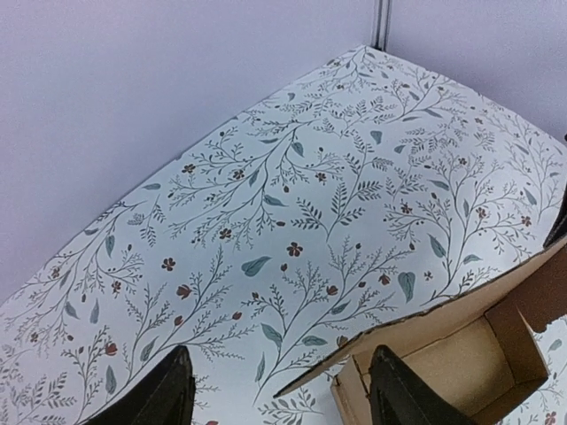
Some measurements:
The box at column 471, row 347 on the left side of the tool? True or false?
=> False
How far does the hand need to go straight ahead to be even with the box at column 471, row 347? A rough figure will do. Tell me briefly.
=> 95 mm from the fingertips.
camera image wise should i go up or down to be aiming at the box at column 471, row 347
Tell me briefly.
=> Move down in the image.
